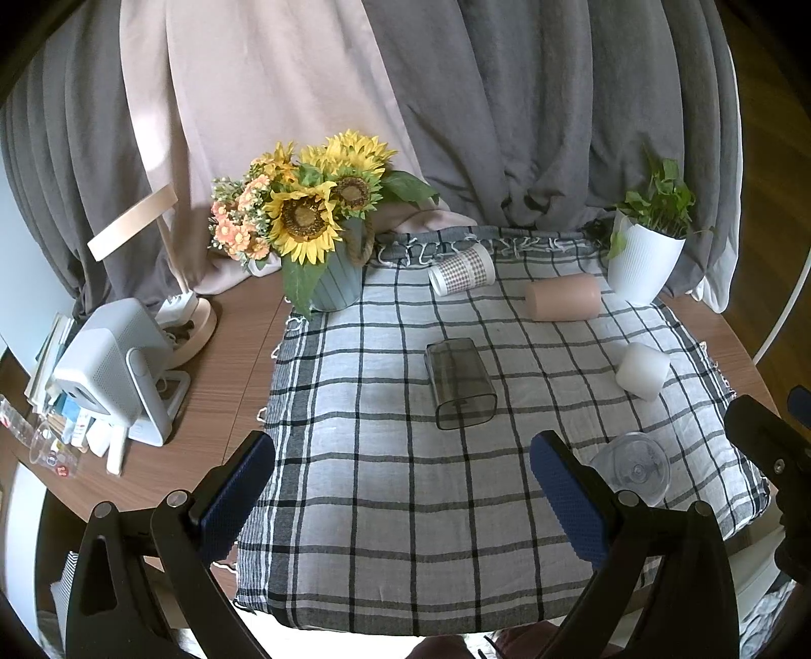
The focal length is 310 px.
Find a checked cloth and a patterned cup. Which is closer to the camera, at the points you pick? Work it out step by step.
Checked cloth: pixel (386, 522), depth ≈ 27.4 cm
Patterned cup: pixel (471, 268), depth ≈ 46.9 cm
Comparison: 27.4 < 46.9
Closer to the camera: checked cloth
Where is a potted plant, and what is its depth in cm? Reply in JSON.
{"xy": [305, 209], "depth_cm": 31.6}
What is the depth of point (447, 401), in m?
0.30
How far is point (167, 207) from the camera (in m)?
0.35
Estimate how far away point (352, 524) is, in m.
0.27
